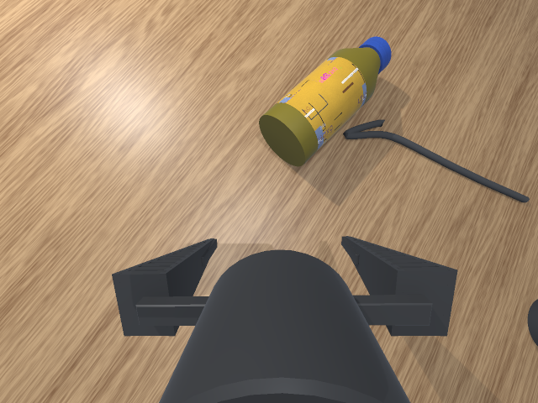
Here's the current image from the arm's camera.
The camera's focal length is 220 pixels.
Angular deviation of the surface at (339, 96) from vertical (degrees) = 69
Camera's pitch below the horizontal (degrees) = 78
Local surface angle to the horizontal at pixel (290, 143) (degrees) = 90
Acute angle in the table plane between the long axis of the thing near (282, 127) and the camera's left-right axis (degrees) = 46
